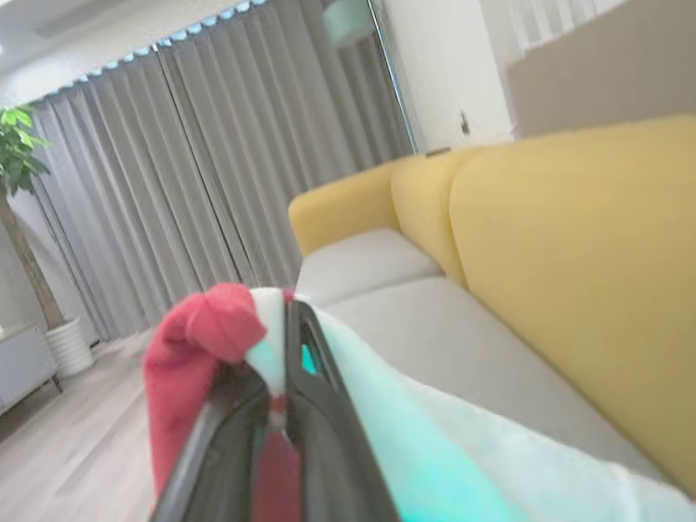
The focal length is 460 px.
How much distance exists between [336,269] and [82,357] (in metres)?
2.085

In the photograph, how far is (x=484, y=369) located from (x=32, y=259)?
3.080 m

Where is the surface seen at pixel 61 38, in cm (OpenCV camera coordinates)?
(-204.6, -161.3, 306.3)

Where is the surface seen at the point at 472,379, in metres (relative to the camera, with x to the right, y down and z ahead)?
(0.209, 0.204, 0.821)

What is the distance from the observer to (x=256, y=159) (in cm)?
339.8

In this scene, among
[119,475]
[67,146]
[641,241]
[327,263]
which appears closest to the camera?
[641,241]

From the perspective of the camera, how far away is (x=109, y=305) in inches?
138.95

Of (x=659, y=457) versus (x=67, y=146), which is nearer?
(x=659, y=457)

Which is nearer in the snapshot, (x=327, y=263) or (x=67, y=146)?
(x=327, y=263)

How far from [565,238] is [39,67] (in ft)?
12.405

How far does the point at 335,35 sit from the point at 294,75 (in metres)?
0.579

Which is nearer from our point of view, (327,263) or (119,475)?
(119,475)

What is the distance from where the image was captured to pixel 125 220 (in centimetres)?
342.4

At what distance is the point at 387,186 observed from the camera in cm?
258.9

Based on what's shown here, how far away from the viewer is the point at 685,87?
2.884ft

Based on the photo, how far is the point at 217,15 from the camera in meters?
3.143

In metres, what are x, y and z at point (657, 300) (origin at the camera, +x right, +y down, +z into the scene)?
(0.336, 0.044, 0.553)

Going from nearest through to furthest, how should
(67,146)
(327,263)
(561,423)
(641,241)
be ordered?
(641,241) → (561,423) → (327,263) → (67,146)

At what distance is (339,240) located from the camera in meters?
2.676

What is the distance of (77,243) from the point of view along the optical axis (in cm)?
343.5

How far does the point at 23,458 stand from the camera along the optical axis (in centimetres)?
182.9

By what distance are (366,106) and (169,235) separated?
176.2 cm

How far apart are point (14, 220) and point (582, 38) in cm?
319.4
